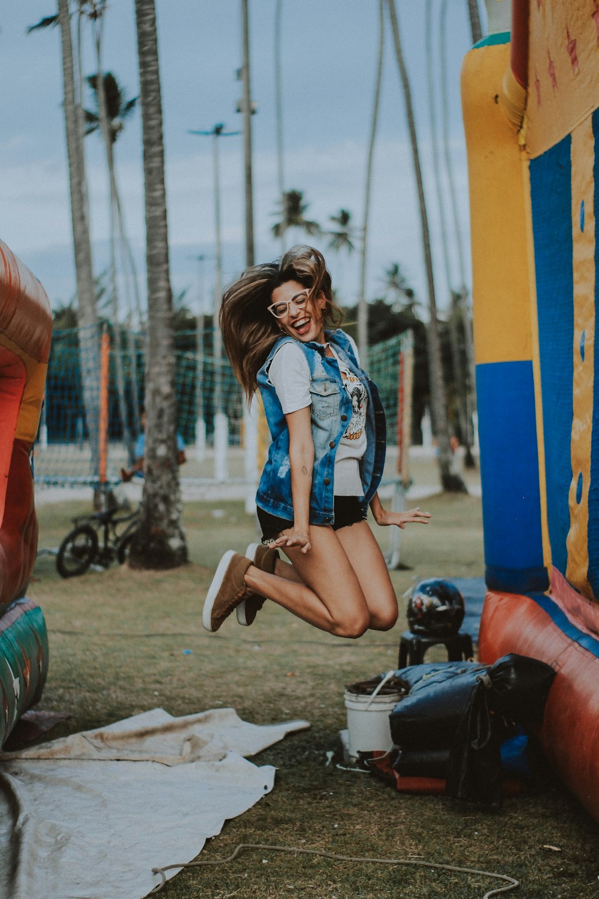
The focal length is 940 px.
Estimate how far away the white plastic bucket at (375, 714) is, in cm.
421.1
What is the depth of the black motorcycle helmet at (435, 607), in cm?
482.4
